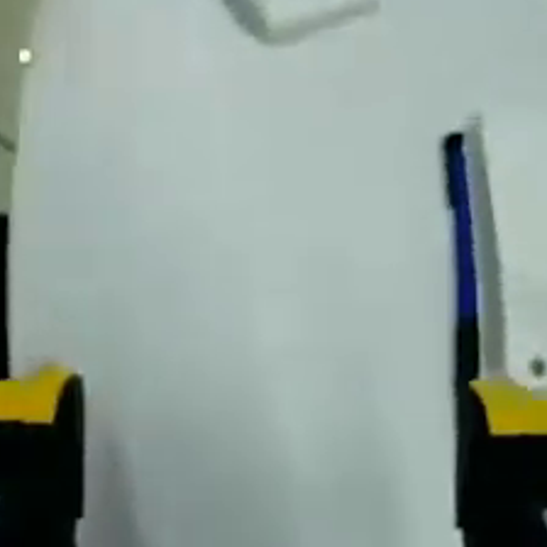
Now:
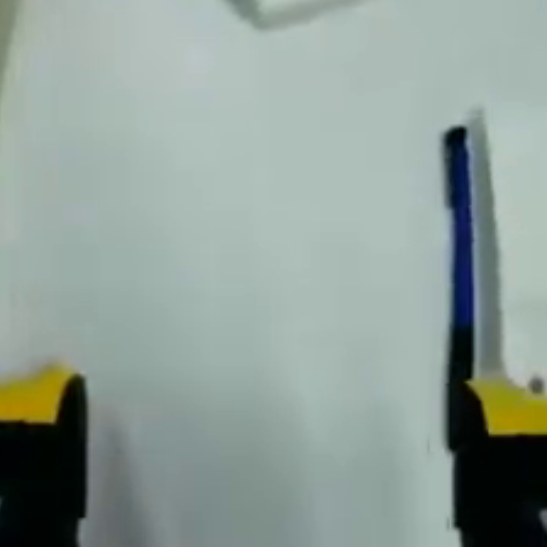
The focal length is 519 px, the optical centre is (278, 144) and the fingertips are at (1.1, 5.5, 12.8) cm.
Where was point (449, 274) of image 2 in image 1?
[452, 270]
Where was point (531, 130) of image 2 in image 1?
[525, 135]
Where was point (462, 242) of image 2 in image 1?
[463, 241]
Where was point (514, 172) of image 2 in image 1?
[510, 177]
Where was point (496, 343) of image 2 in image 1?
[499, 337]
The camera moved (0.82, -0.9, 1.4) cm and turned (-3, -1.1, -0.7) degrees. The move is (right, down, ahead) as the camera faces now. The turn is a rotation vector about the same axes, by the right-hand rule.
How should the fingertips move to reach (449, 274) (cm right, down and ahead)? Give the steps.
Same point in image 1: (452, 270)
Lens distortion: large, but it has little effect on this depth
Without the rotation = (452, 270) rotated by (3, 1.1, 0.7) degrees = (460, 244)
Shift in y = 244 - 274 = -30 px
Pixels from centre = 244 - 144 = 100 px
Depth = (focal length · move down - pixels from centre · move ahead) / shift = (519 · (-0.9) - 100 · 1.4) / (-30) = (-467.1 - 140) / (-30) = -607.1 / (-30) = 20.2 cm
Right of the camera ≈ 7.1 cm
Down from the camera ≈ 5.4 cm
Offset = (right, down, depth) - fingertips = (7.1, 5.4, 20.2) - (1.1, 5.5, 12.8) = (6.0, -0.1, 7.4) cm
Between the fingers? no
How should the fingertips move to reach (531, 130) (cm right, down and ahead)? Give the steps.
Same point in image 1: (525, 135)
Lens distortion: large, but it has little effect on this depth
Without the rotation = (525, 135) rotated by (3, 1.1, 0.7) degrees = (538, 111)
Shift in y = 111 - 130 = -19 px
Pixels from centre = 111 - 144 = -33 px
Depth = (focal length · move down - pixels from centre · move ahead) / shift = (519 · (-0.9) - (-33) · 1.4) / (-19) = (-467.1 - (-46.2)) / (-19) = -420.9 / (-19) = 22.2 cm
Right of the camera ≈ 11.8 cm
Down from the camera ≈ -0.6 cm
Offset = (right, down, depth) - fingertips = (11.8, -0.6, 22.2) - (1.1, 5.5, 12.8) = (10.7, -6.1, 9.4) cm
Between the fingers? no
